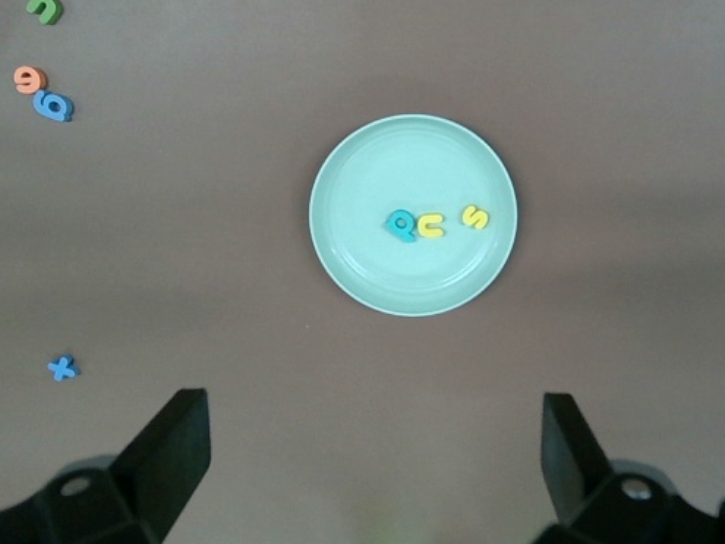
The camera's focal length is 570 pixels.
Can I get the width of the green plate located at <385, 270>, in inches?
Roughly 7.8 inches.

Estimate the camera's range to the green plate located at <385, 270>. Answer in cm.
Depth: 57.3 centimetres.

